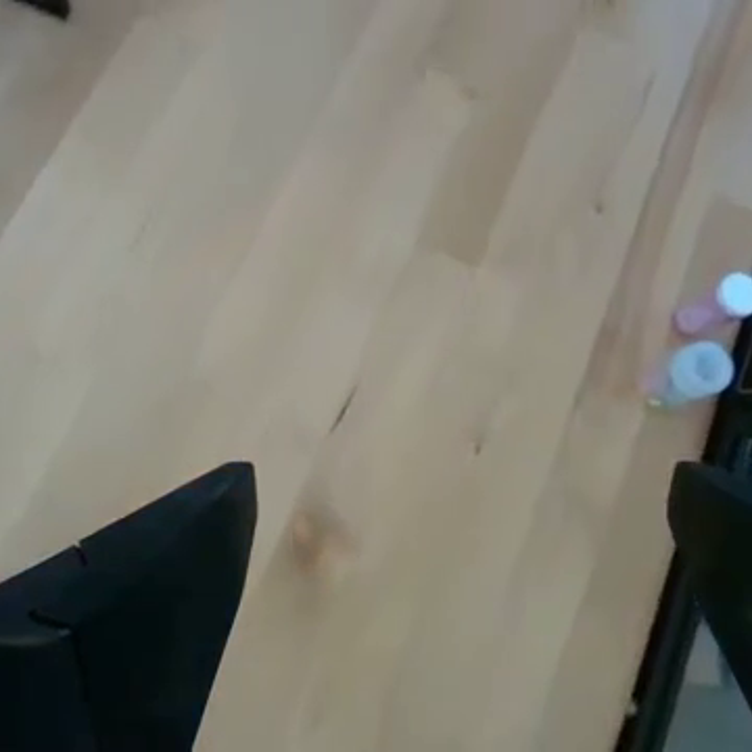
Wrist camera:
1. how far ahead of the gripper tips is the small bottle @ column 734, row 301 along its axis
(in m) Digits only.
0.308
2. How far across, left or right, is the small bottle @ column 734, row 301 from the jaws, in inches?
7.6 right
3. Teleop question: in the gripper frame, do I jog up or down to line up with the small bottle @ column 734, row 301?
down
